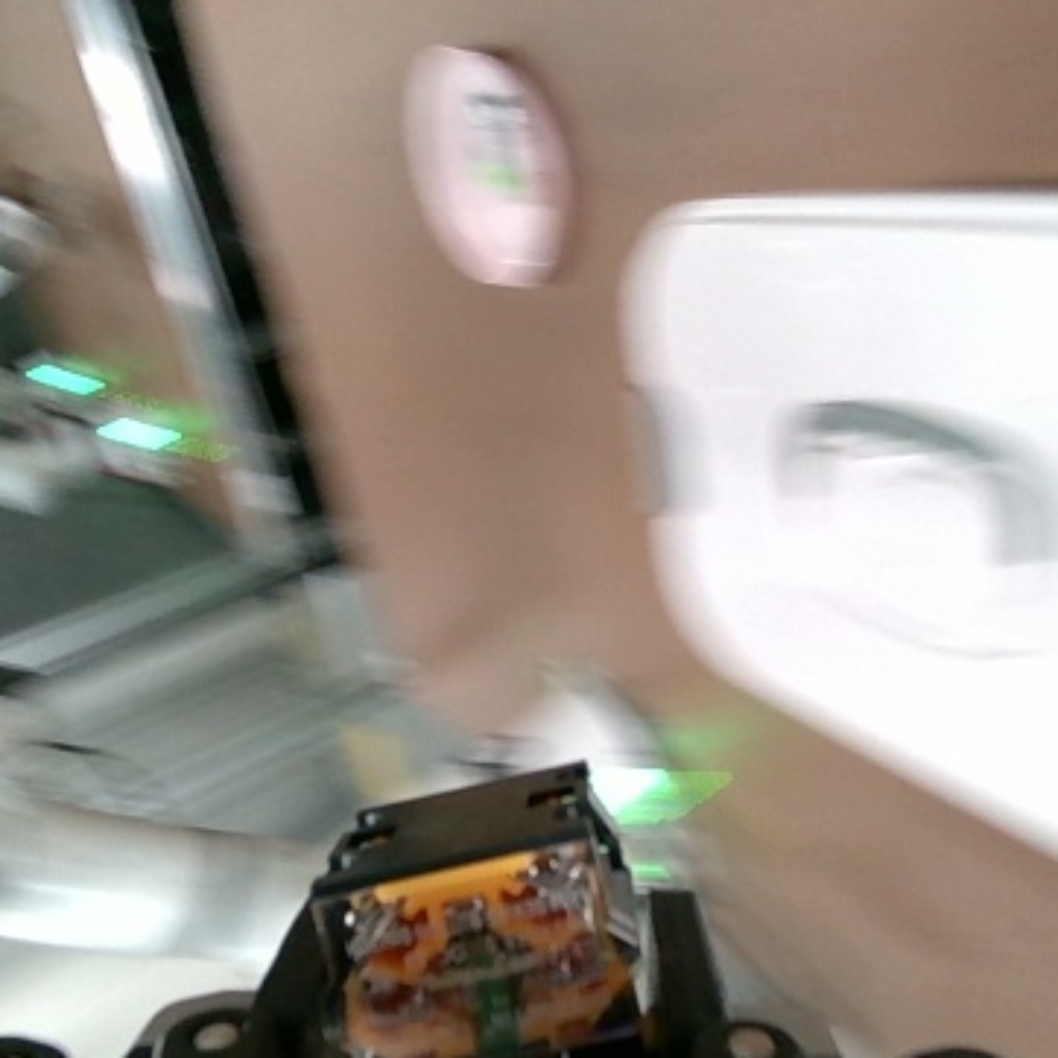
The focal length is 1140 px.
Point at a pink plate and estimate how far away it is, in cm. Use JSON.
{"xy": [492, 165], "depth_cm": 90.1}
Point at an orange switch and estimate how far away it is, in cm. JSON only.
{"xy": [480, 948], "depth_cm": 12.5}
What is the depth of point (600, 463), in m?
0.940
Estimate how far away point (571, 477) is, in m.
0.996
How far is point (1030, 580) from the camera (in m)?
0.385
